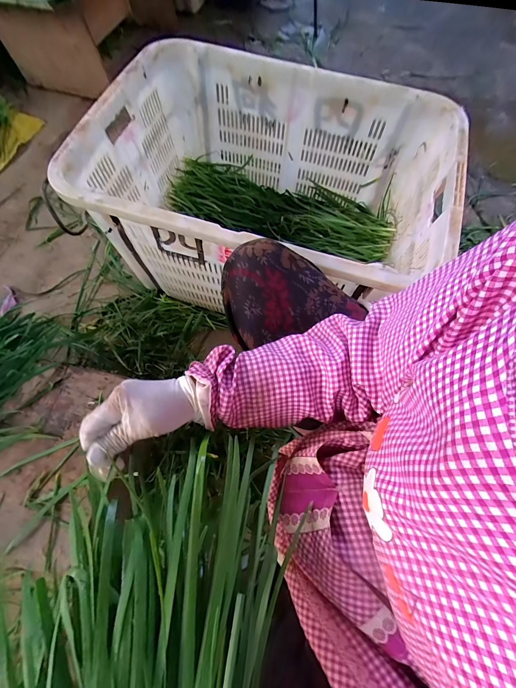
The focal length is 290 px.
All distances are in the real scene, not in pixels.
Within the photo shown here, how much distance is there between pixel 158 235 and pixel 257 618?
52.7 centimetres

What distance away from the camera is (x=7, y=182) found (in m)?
0.915

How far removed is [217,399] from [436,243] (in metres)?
0.446

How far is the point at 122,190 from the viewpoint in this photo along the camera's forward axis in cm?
63.6

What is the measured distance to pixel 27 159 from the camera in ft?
3.060

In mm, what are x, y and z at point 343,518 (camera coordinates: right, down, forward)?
(85, 172, 289)

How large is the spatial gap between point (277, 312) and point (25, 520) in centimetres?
48.2

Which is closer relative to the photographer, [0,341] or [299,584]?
[299,584]

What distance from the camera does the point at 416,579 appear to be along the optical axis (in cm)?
17.8

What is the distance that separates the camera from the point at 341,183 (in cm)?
81.5

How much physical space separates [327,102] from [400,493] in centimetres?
77.4

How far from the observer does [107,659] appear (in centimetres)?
18.7

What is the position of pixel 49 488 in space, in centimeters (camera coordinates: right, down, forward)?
(-31.8, 22.1, 44.7)

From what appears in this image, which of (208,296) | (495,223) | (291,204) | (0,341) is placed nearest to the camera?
(0,341)

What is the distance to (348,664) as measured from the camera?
0.869 feet

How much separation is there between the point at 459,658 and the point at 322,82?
2.751 feet

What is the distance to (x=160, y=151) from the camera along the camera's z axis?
0.724m

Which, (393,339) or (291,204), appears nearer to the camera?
(393,339)

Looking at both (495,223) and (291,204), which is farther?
(495,223)

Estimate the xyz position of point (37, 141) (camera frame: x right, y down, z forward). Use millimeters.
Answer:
(-729, -669, 969)

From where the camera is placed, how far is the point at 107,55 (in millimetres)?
1158

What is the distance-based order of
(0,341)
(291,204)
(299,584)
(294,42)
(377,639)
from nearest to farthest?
(377,639) → (299,584) → (0,341) → (291,204) → (294,42)

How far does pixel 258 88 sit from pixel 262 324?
576 millimetres
